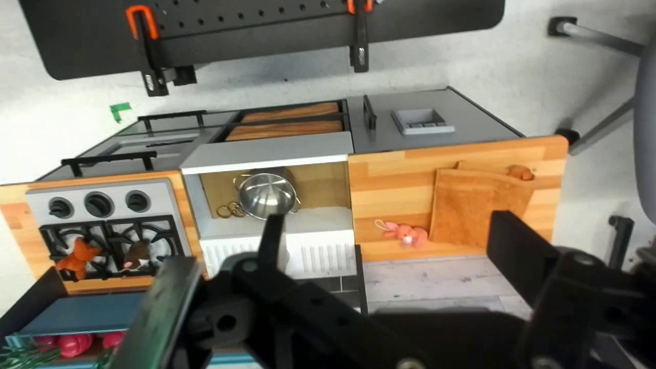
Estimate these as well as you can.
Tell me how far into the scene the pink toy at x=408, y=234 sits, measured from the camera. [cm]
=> 74.7
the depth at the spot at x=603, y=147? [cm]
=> 128.4
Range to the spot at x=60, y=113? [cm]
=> 126.7
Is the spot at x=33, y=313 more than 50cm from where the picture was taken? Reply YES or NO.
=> YES
